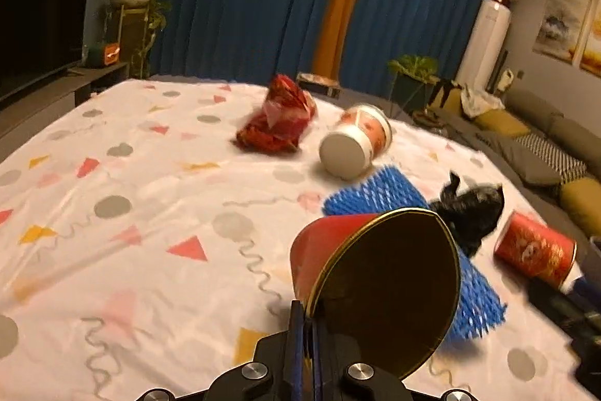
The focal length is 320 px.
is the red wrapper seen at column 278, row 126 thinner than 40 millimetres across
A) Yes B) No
B
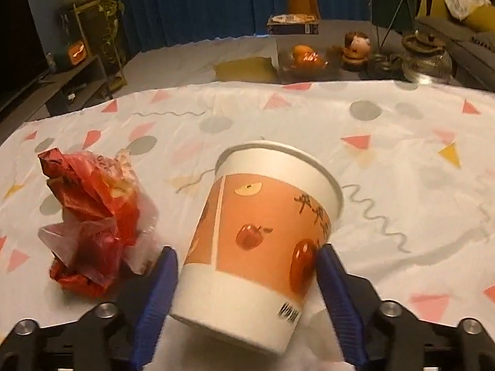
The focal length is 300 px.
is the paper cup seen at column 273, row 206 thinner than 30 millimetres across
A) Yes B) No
B
